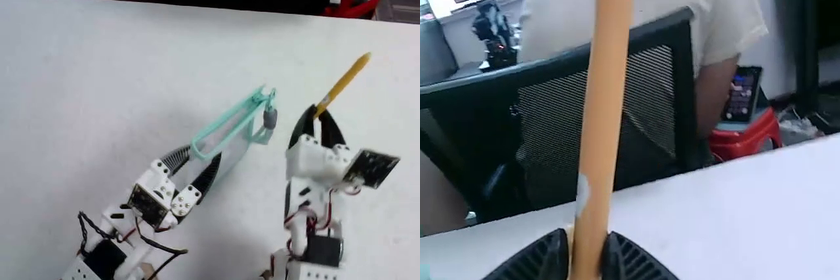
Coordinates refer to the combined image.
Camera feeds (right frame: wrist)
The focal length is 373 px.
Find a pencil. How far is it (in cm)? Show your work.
Pixel: (593, 168)
Opposite edges: (578, 181), (613, 185)
Size in pixels = √((613 - 578)² + (185 - 181)²) = 35 px
Real size ≈ 1.2 cm
Distance = focal length × real size / size in pixels = 373 × 1.2 / 35 = 12.8 cm
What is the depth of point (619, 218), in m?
0.460
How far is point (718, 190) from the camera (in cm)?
45.8
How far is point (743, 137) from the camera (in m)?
1.201
